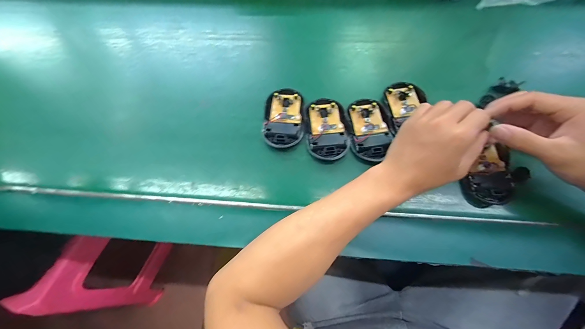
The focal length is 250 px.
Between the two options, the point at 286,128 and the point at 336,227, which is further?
the point at 286,128

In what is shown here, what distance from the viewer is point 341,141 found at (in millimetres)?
344

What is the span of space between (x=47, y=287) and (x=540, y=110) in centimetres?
97.5

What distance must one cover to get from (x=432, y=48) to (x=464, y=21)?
71 millimetres

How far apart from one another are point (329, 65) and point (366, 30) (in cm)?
12.1

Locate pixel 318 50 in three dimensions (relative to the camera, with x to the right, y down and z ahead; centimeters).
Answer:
(6.0, -26.8, 58.1)

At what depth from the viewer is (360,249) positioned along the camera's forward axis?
304 millimetres

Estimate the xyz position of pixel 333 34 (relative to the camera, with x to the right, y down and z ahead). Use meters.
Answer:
(0.090, -0.281, 0.534)

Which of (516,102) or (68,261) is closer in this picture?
(516,102)

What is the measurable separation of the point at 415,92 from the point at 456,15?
193 millimetres

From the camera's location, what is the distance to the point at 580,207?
30.3 cm

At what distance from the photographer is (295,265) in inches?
9.89

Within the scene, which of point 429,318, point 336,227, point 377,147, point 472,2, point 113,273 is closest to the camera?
point 336,227

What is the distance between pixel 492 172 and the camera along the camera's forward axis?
1.036 ft

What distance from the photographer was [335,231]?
258 mm

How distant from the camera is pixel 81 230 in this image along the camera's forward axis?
0.325 meters

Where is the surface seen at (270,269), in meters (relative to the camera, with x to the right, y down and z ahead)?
(-0.023, 0.106, 0.250)

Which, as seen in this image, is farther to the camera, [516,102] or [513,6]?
[513,6]

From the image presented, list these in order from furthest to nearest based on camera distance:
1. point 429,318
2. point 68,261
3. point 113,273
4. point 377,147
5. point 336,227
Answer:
point 113,273 > point 68,261 > point 429,318 > point 377,147 > point 336,227

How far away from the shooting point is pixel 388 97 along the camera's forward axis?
0.365 meters

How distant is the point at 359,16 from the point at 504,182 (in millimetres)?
377

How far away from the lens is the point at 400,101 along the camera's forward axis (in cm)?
36.0

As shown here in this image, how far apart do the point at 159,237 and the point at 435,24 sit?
0.576 metres
